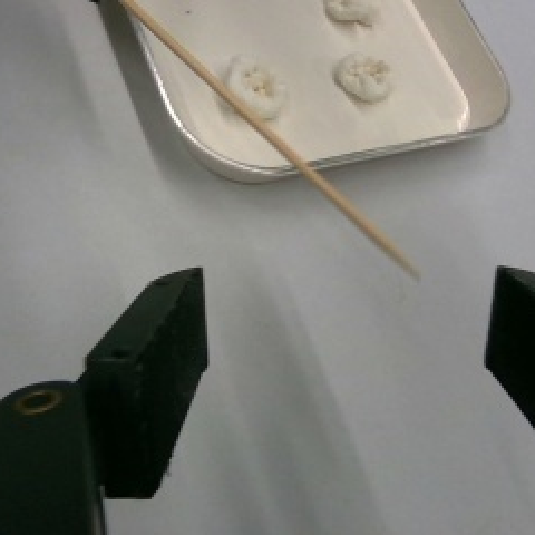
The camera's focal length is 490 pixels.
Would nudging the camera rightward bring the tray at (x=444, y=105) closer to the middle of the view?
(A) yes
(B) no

A

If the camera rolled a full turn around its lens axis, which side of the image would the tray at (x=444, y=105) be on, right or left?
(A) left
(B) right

B

